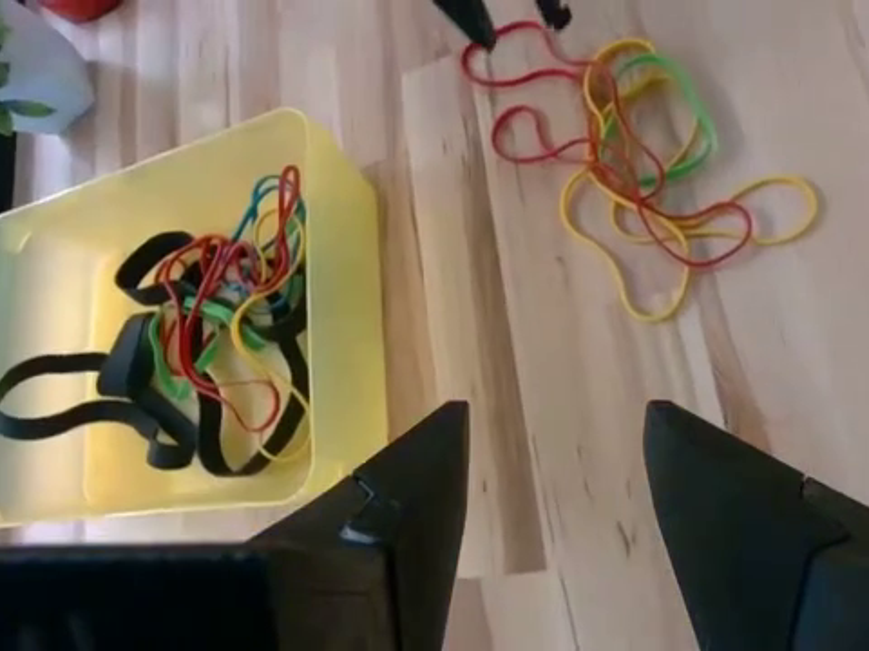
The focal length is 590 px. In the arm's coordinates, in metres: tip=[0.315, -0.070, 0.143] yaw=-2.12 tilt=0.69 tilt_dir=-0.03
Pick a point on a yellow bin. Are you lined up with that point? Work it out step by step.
Yellow bin: pixel (49, 306)
Going straight down, the gripper lands at: (678, 452)
Gap right in the image ≈ -0.396 m
Gap up in the image ≈ 0.100 m
Image right, in the arm's axes = (cos(yaw), sin(yaw)) = (cos(-2.12), sin(-2.12)) = (-0.522, -0.853)
Image up, in the arm's axes = (-sin(yaw), cos(yaw)) = (0.853, -0.522)
Move = gap right × image right + gap up × image up = -0.396 × (-0.522, -0.853) + 0.100 × (0.853, -0.522) = (0.292, 0.286) m
Target = tip + move = (0.315, -0.070) + (0.292, 0.286) = (0.607, 0.216) m
Length of the move = √(0.292² + 0.286²) = 0.409 m
Lined up (within 0.02 m)? 0.409 ≥ 0.02, so no
